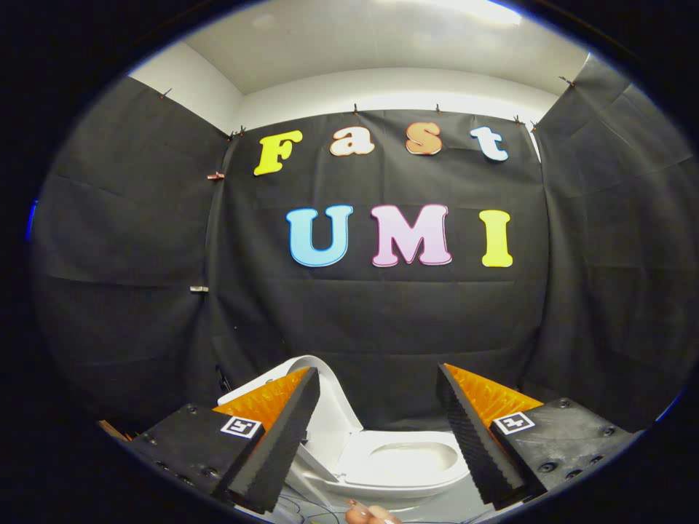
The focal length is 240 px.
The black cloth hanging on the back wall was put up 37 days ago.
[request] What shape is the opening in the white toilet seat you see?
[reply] Oval
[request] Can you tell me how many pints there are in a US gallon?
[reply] 8 pints
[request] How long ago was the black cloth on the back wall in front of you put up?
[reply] 37 days ago
[request] Camera distance of the spot at <487, 284>? Measure in inches.
[reply] 35.5 inches.
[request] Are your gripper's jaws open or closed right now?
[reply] Your gripper's jaws are open.
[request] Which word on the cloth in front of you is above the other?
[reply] The word "Fast" is above the word "UMI".
